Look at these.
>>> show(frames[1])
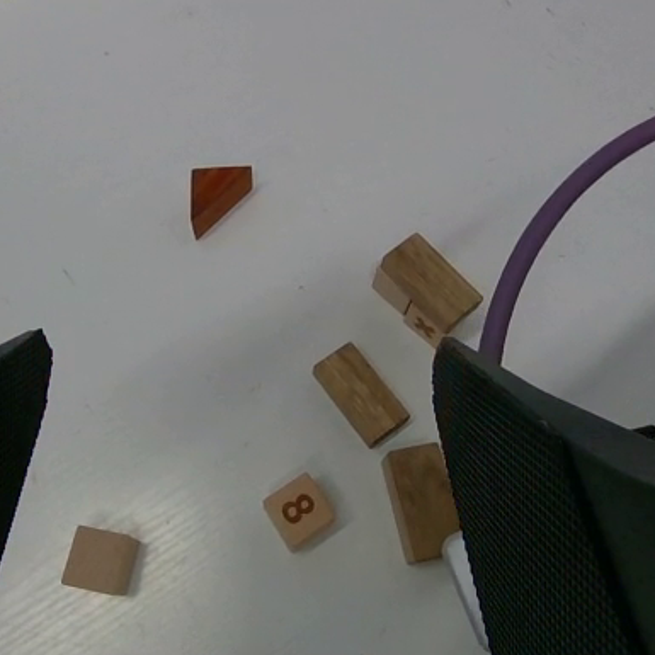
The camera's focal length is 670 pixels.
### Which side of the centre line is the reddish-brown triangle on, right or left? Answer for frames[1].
left

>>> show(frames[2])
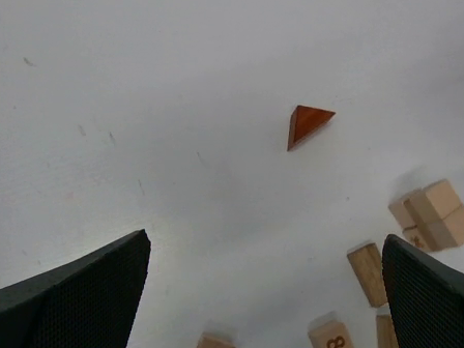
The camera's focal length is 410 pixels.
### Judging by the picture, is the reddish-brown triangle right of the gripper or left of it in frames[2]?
right

